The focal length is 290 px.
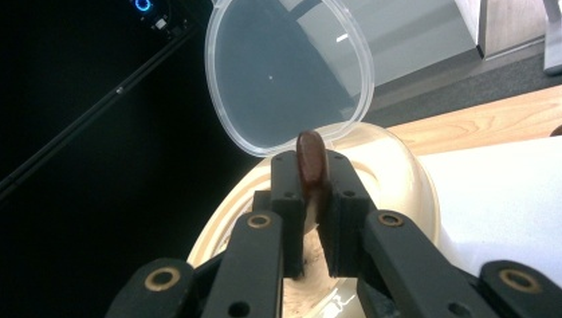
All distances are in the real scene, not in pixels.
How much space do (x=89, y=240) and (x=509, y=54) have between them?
204.5cm

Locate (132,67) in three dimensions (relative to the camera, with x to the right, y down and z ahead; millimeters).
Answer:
(-605, -371, 1179)

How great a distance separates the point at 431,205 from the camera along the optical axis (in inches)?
5.70

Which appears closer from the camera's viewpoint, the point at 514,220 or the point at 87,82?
the point at 514,220

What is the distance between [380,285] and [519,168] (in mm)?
282

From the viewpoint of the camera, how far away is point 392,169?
0.162 metres

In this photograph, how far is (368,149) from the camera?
18.7 cm

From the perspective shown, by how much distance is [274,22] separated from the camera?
0.657 ft

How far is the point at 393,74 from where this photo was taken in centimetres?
181.0

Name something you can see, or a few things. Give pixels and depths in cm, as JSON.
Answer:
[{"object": "lid", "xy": [289, 71], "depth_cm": 21.2}, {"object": "bucket", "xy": [400, 179], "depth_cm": 15.5}, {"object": "spoon", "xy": [310, 159], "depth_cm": 8.9}]

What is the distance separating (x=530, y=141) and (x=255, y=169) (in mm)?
267

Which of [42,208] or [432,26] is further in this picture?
[432,26]

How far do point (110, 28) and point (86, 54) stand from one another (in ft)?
0.502

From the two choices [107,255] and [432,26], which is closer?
[107,255]

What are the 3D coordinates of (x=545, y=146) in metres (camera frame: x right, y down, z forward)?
(0.243, -0.011, 0.266)

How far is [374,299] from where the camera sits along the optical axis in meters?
0.068

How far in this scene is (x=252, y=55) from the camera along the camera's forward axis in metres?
0.230

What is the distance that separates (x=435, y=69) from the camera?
1.689 meters
